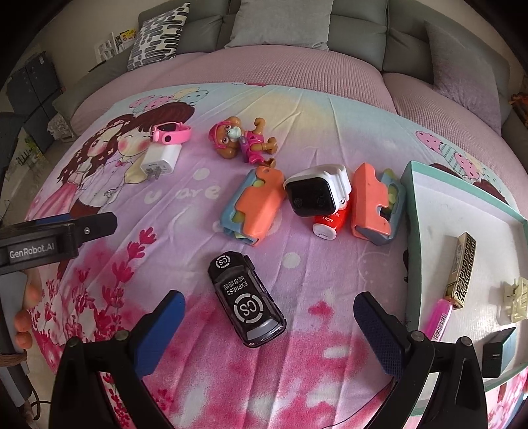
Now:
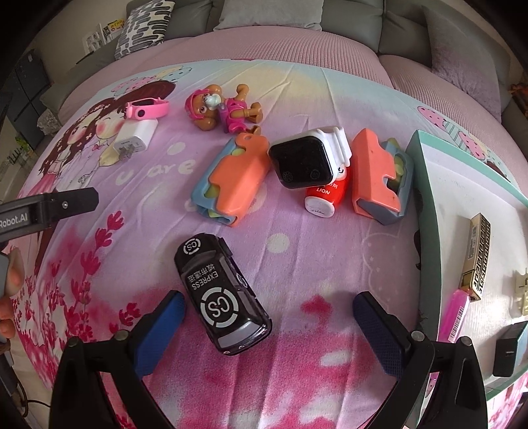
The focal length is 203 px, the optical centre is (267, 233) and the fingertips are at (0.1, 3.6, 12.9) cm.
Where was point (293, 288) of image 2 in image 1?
[302, 296]
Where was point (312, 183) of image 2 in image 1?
[318, 212]
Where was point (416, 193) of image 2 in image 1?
[407, 217]
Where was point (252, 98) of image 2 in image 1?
[267, 129]
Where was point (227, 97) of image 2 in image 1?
[246, 129]
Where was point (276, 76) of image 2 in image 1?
[288, 105]
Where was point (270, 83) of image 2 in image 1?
[282, 113]
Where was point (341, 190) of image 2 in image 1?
[342, 218]
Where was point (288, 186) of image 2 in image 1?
[300, 215]
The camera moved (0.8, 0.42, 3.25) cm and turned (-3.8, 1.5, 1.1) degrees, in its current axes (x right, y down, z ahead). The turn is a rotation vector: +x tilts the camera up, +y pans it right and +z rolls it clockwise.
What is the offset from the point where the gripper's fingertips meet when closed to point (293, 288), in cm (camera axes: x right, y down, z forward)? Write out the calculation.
Match in image 1: (302, 296)
Lens distortion: small
With the camera's turn undone = (302, 296) rotated by (3.8, -1.5, -1.1) degrees = (297, 281)
Parallax in y = 281 - 288 = -7 px, too small to triangulate
Estimated depth ≈ 11.3 cm
Right of the camera = (x - centre x) * depth / focal length = (293 - 267) * 11.3 / 203 = 1.4 cm
Down from the camera = (y - centre y) * depth / focal length = (288 - 233) * 11.3 / 203 = 3.1 cm
Offset = (right, down, depth) - fingertips = (1.4, 3.1, 11.3) - (0.1, 3.6, 12.9) = (1.3, -0.5, -1.6) cm
Between the fingers? yes
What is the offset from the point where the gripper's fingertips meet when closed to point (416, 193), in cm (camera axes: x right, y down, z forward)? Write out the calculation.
Match in image 1: (407, 217)
Lens distortion: too large to triangulate
Estimated depth ≈ 12.9 cm
Right of the camera ≈ 11.9 cm
Down from the camera ≈ -3.2 cm
Offset = (right, down, depth) - fingertips = (11.9, -3.2, 12.9) - (0.1, 3.6, 12.9) = (11.8, -6.8, 0.0) cm
Between the fingers? no
